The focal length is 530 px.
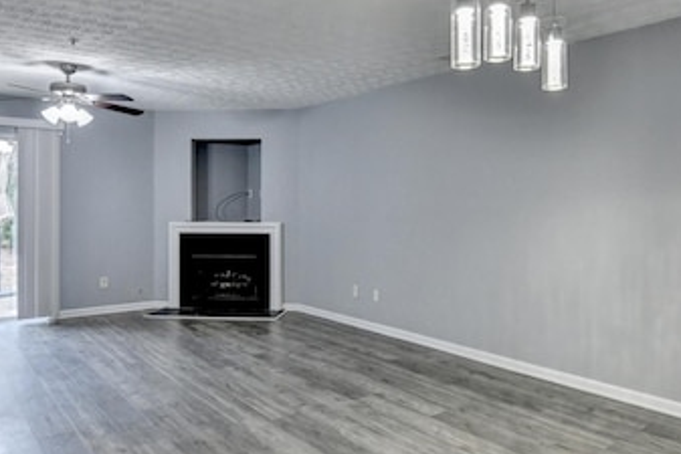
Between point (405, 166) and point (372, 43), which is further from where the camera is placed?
point (405, 166)

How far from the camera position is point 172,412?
363 centimetres

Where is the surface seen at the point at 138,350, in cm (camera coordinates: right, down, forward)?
(-187, 116, 517)

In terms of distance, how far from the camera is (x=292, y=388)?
4.04 meters

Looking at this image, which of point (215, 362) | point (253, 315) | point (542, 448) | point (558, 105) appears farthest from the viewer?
point (253, 315)

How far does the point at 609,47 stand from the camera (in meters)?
3.60

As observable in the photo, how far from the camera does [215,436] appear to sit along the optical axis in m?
3.23

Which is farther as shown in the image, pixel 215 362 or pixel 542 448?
pixel 215 362

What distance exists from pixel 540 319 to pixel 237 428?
94.7 inches

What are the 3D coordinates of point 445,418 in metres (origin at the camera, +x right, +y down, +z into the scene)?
(0.70, 1.24, 3.38)

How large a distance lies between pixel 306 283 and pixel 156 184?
2.44 metres

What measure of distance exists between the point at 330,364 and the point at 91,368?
1.99 meters

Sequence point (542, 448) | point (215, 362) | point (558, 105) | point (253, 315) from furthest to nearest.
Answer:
point (253, 315)
point (215, 362)
point (558, 105)
point (542, 448)

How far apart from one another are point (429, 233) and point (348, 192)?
1400mm

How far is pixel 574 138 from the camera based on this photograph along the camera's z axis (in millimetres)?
3813

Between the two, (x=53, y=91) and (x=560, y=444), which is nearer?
(x=560, y=444)

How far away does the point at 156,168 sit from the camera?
23.9 ft

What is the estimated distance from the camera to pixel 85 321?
643 cm

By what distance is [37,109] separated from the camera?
21.1 feet

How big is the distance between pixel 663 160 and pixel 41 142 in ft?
20.8

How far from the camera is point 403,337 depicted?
5.38 meters

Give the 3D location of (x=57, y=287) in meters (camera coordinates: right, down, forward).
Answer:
(-3.26, 0.70, 6.48)

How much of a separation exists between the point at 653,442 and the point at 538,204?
1.86m
